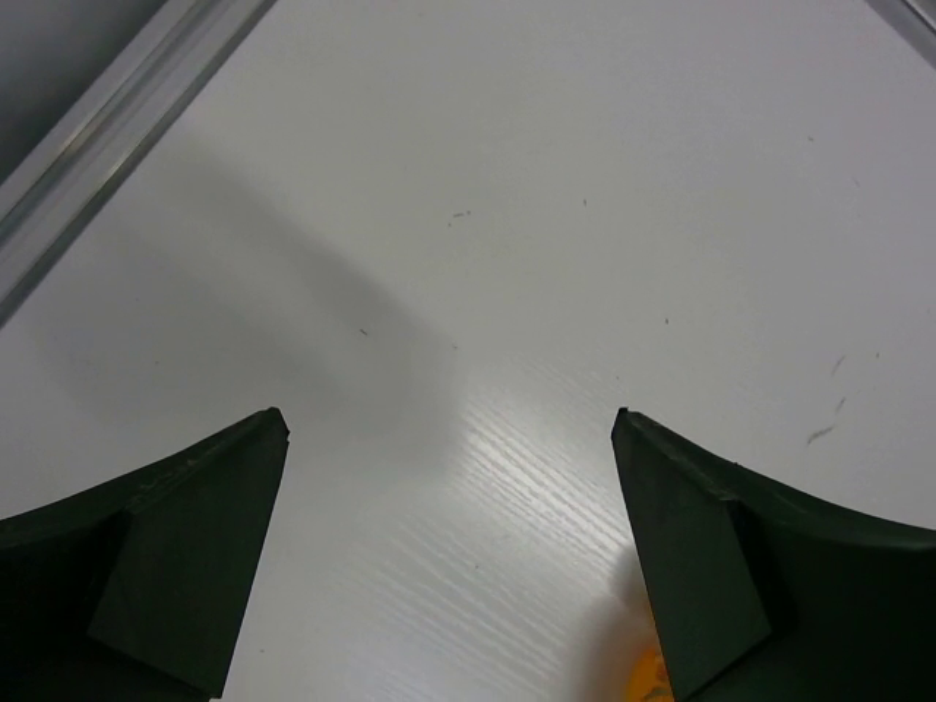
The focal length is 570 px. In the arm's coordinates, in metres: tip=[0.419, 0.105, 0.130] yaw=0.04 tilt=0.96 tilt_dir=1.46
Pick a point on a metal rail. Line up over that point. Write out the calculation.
Metal rail: at (119, 117)
Going straight down, the gripper lands at: (403, 409)
Error right in the picture: about -0.127 m
Error up in the picture: about 0.131 m
Picture right, in the arm's axes = (cos(yaw), sin(yaw)) = (cos(0.04), sin(0.04)) = (0.999, 0.040)
Picture up, in the arm's axes = (-sin(yaw), cos(yaw)) = (-0.040, 0.999)
Move = error right * picture right + error up * picture up = -0.127 * (0.999, 0.040) + 0.131 * (-0.040, 0.999) = (-0.132, 0.126) m
Target = tip + move = (0.419, 0.105) + (-0.132, 0.126) = (0.287, 0.231) m
Length of the move = sqrt((-0.132)^2 + 0.126^2) = 0.182 m
Lined up to begin with (within 0.02 m)? 0.182 >= 0.02, so no
